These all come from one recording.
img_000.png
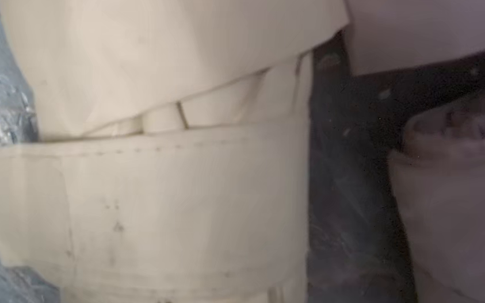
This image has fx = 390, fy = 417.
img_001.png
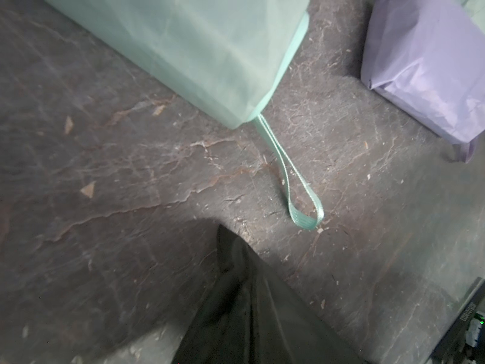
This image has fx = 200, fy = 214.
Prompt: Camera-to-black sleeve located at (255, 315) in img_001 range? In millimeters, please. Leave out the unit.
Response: 66

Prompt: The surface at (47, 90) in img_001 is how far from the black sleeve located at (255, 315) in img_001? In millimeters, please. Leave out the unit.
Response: 105

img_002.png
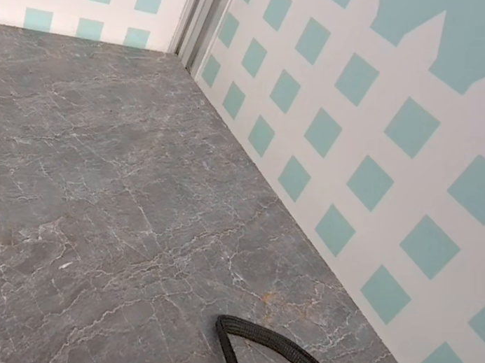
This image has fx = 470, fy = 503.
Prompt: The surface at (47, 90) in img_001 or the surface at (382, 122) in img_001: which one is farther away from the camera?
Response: surface at (382, 122) in img_001

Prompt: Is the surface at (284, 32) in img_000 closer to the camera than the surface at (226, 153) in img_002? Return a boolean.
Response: true

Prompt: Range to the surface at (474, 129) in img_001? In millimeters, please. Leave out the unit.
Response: 183

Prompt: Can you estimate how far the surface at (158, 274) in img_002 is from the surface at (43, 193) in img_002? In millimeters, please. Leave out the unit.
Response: 88

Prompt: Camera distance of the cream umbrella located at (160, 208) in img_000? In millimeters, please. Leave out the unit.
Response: 72

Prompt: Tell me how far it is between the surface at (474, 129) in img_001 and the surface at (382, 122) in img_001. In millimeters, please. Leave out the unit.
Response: 102

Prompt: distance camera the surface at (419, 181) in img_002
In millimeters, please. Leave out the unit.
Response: 367

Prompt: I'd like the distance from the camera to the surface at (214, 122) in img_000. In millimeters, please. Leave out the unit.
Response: 74

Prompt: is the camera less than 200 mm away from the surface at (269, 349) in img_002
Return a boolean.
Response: false

